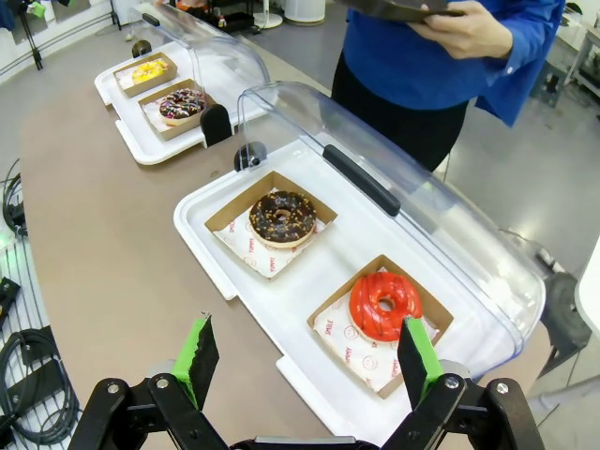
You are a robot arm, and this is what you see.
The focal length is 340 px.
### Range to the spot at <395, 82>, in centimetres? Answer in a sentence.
The spot at <395, 82> has a depth from the camera of 60.3 cm.

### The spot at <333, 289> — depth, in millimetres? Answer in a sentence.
Along the camera's viewing axis, the spot at <333, 289> is 446 mm out.

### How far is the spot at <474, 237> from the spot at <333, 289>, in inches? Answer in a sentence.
The spot at <474, 237> and the spot at <333, 289> are 8.2 in apart.

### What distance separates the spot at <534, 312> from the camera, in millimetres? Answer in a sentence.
The camera sees the spot at <534, 312> at a depth of 255 mm.

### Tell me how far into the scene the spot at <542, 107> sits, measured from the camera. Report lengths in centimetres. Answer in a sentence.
The spot at <542, 107> sits 244.4 cm from the camera.

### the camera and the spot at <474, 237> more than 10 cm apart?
yes

